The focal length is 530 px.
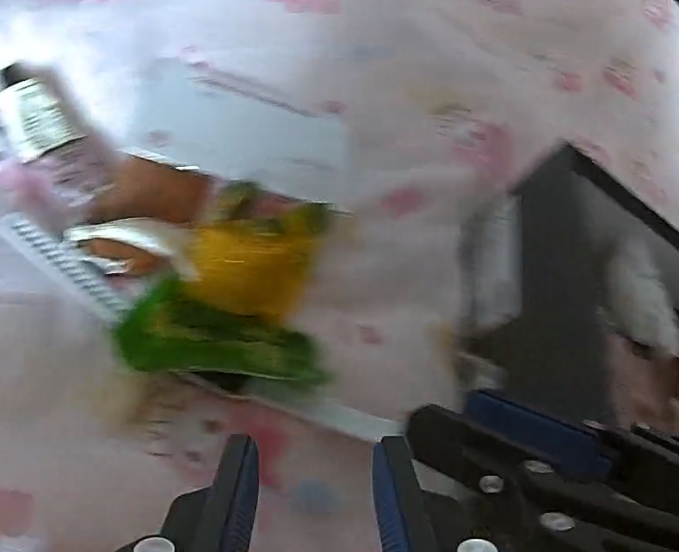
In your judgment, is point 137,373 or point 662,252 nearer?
point 137,373

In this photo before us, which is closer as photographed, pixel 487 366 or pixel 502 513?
pixel 502 513

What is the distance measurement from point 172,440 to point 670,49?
997 millimetres

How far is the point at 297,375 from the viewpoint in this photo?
26.5 cm

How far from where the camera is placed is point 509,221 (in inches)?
13.85

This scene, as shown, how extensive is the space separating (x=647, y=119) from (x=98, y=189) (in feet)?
2.61

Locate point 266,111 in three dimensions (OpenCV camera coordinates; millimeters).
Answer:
(-48, -111, 340)

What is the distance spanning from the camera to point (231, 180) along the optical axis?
11.89 inches

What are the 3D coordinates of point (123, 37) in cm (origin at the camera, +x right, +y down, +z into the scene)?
(-14.1, -16.3, 30.7)

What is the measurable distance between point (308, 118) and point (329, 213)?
0.09m

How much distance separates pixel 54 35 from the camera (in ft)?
0.91

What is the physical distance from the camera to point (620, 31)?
0.73m

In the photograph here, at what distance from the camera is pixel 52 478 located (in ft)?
0.58

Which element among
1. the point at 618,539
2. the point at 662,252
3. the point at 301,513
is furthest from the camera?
the point at 662,252

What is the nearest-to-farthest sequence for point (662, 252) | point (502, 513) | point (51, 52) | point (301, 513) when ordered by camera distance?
point (502, 513), point (301, 513), point (51, 52), point (662, 252)

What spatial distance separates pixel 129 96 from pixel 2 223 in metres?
0.12

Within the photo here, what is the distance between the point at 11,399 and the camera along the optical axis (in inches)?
7.51

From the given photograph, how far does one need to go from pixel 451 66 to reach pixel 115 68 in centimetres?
29.8

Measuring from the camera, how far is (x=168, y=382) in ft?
0.78

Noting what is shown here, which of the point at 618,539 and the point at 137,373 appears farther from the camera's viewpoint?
the point at 137,373

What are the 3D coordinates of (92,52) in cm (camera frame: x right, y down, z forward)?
(-15.5, -14.7, 29.1)

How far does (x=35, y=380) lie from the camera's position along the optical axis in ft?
0.67

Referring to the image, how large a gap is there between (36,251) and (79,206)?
0.03 m
